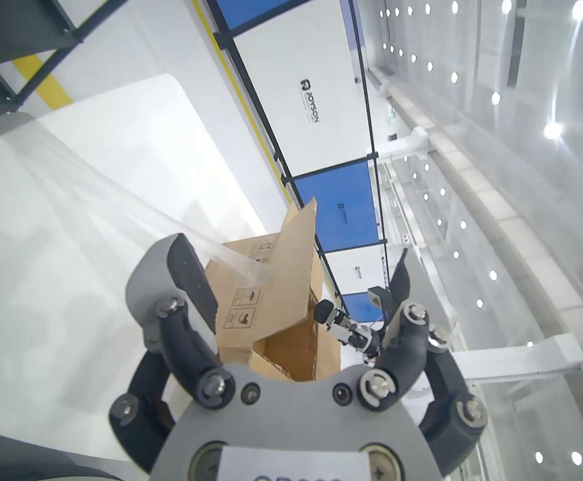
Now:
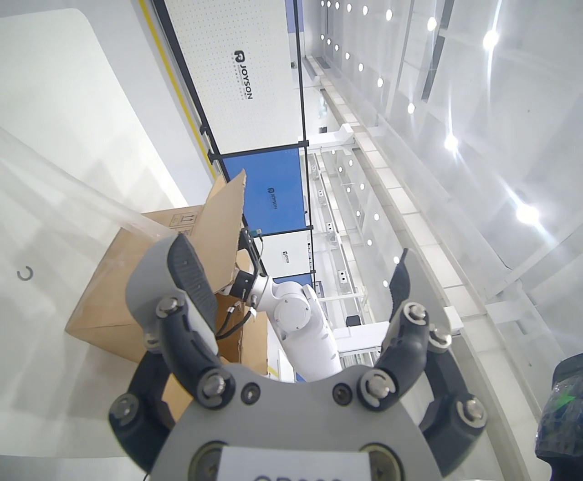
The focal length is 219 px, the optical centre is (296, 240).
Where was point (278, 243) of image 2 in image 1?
[349, 258]
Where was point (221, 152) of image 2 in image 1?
[292, 174]
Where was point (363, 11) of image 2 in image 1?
[426, 10]
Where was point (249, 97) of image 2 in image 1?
[316, 121]
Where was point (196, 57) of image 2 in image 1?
[267, 94]
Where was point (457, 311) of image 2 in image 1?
[577, 340]
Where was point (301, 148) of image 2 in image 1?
[370, 160]
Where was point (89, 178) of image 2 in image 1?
[188, 216]
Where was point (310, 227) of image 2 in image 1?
[384, 241]
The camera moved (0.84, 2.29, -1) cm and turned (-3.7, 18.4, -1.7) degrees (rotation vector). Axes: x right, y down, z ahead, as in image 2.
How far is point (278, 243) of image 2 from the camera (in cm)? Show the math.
In image 1: (349, 258)
Lens distortion: small
Corrected for the turn = (349, 258) rotated by (3.7, -18.4, 1.7) degrees = (277, 244)
Shift in x = 277 − 278 = -1 px, too small to triangulate
Depth by eye ≈ 394.5 cm
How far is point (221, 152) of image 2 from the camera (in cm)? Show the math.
In image 1: (292, 174)
Lens distortion: small
Corrected for the turn = (292, 174) rotated by (3.7, -18.4, 1.7) degrees = (220, 152)
Shift in x = 220 − 221 = -1 px, too small to triangulate
Depth by eye ≈ 262.3 cm
